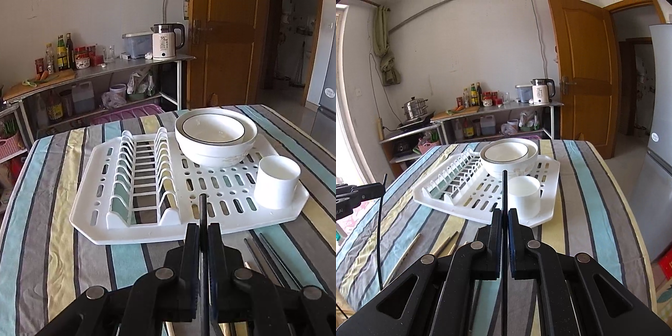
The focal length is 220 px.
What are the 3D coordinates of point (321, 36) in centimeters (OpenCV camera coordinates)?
(183.4, -169.5, 195.1)

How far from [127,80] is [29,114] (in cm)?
79.9

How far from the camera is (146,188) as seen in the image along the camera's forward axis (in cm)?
38.8

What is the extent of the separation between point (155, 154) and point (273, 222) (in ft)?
0.880

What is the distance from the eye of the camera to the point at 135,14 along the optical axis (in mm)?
1391

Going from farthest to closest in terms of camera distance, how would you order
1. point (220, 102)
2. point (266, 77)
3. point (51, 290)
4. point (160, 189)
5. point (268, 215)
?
point (266, 77) → point (220, 102) → point (160, 189) → point (268, 215) → point (51, 290)

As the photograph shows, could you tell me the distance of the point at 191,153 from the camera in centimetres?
38.8

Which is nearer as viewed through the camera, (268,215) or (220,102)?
(268,215)

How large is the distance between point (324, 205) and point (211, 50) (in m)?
1.483

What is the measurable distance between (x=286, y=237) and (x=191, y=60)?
145.2 cm

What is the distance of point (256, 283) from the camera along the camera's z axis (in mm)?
68

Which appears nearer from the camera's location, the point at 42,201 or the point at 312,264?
the point at 312,264

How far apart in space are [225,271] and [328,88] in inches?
45.13

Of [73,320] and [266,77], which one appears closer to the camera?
[73,320]

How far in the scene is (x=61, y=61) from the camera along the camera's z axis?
1.302 m

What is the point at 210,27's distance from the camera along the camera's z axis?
1350mm

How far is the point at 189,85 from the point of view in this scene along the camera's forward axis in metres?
1.566

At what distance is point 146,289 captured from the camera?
0.236 feet

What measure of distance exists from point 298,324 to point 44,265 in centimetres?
33.1

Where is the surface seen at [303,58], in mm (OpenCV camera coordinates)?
(2283, -1957, 3028)

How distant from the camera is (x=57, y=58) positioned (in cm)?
129.0

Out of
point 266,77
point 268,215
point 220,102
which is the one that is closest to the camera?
point 268,215

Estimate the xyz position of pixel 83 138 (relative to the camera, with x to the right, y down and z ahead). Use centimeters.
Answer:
(-22.2, -7.5, 55.2)
